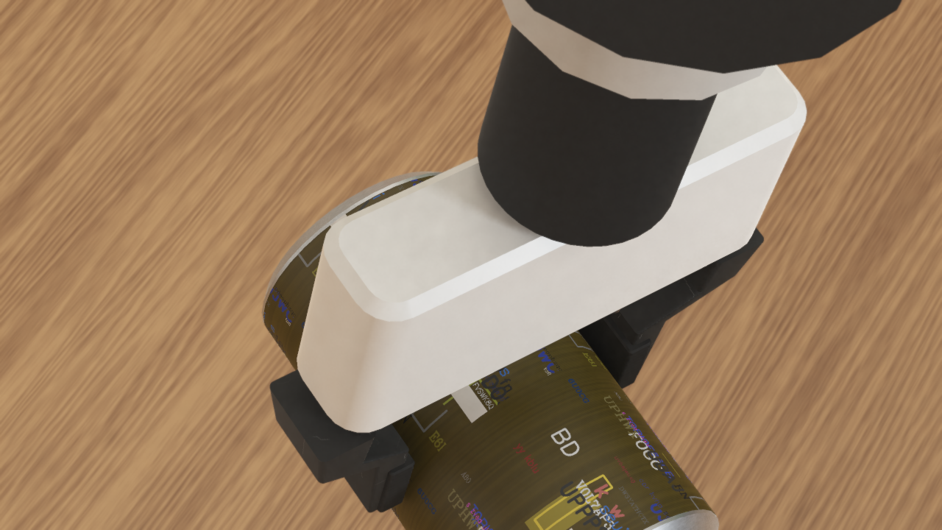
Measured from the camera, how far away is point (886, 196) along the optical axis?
1864 mm

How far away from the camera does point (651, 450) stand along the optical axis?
27.12 inches

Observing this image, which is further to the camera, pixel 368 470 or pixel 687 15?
pixel 368 470

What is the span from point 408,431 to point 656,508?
0.065 meters

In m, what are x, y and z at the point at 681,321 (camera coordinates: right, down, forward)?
(0.136, 0.036, 1.793)

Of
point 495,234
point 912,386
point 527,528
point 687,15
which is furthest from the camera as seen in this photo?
point 912,386

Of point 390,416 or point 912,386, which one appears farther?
point 912,386

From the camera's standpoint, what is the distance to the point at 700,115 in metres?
0.578

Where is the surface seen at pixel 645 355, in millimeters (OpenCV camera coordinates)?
(45, 23, 715)

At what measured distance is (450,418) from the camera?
2.245 ft

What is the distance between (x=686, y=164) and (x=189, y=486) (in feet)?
3.733

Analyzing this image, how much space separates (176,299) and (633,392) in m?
0.303

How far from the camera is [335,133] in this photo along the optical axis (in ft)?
6.221

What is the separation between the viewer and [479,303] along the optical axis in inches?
24.06

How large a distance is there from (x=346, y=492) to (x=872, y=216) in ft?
1.353

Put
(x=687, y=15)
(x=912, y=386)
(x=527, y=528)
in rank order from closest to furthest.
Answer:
1. (x=687, y=15)
2. (x=527, y=528)
3. (x=912, y=386)

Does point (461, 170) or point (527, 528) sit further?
point (527, 528)

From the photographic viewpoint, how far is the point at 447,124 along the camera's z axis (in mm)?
1903

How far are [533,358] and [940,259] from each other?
3.858 ft

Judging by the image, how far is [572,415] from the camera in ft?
2.242

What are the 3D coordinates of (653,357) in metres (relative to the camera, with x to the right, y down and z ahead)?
(0.117, 0.059, 1.774)

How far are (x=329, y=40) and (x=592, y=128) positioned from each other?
139.4 centimetres

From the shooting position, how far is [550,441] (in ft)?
2.225
